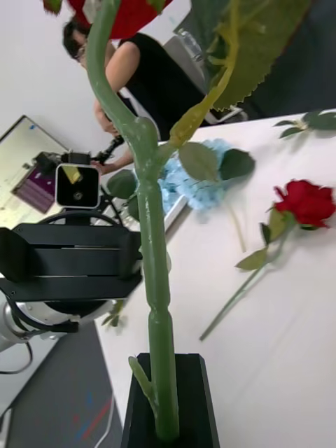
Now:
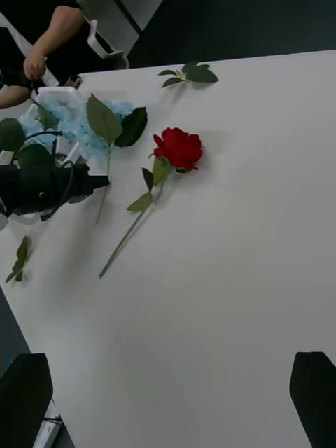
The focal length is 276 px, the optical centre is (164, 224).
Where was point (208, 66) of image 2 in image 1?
[335, 114]
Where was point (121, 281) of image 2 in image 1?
[227, 350]
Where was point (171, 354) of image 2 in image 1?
out of view
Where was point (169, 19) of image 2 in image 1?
[271, 77]
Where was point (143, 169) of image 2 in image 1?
[262, 225]
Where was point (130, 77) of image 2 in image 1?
[240, 129]
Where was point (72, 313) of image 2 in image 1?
hidden
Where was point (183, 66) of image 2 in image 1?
[302, 115]
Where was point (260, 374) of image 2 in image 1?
out of view
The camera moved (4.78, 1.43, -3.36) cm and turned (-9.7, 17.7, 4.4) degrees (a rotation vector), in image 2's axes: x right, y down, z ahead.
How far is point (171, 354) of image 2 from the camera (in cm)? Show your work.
Match in image 1: out of view, so can't triangulate
Depth: about 38.0 cm
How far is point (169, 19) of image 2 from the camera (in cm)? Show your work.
Match in image 1: (271, 77)
Lens distortion: too large to triangulate
Depth: about 248.1 cm
